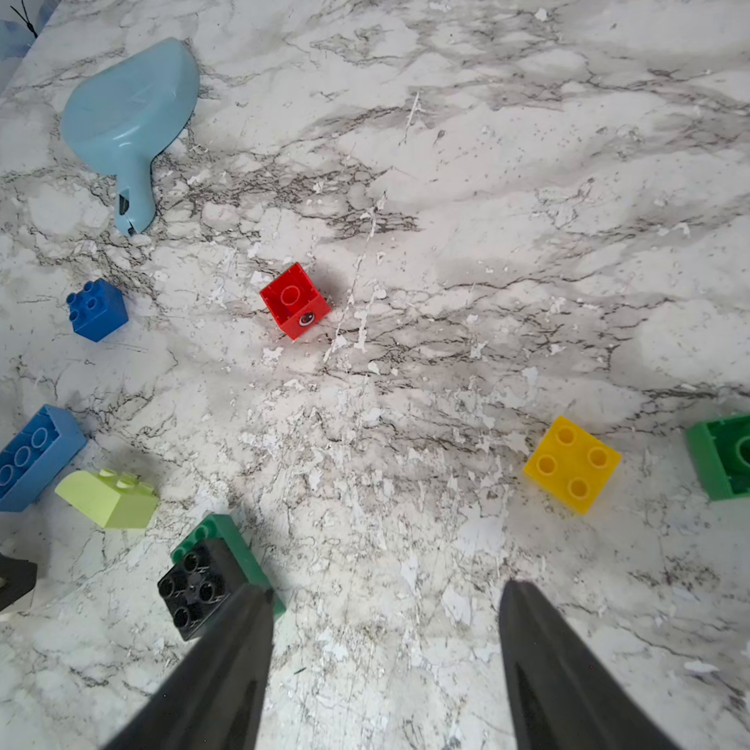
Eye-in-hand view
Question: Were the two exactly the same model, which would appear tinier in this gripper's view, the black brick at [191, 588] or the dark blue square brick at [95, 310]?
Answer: the dark blue square brick

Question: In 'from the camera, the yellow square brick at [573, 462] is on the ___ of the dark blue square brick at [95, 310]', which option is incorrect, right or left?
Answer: left

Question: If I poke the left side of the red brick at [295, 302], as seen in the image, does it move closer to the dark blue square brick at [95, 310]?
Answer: no

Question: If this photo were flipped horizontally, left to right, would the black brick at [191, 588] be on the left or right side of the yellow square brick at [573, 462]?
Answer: right

